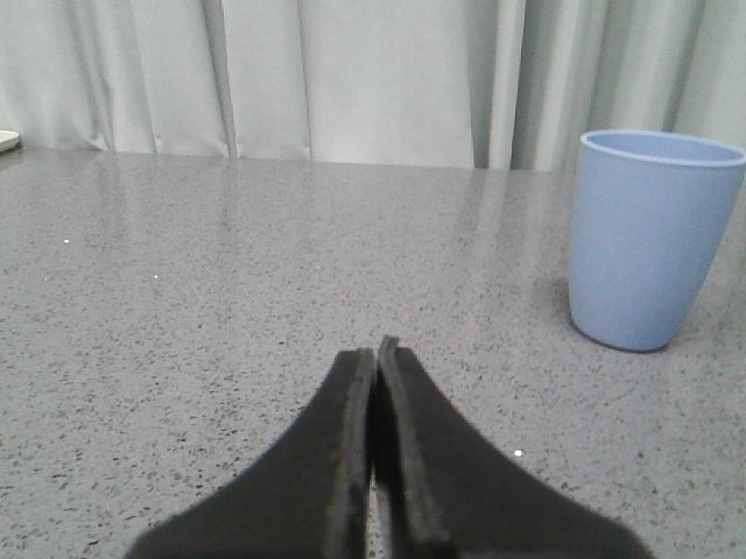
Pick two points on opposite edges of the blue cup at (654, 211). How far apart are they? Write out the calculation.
Actual span ≈ 12.2 cm
Edges: (635, 350), (666, 133)
Span in pixels = √((666 − 635)² + (350 − 133)²) = 219 px
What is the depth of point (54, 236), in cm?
42.7
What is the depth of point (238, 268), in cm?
38.8
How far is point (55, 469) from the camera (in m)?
0.21
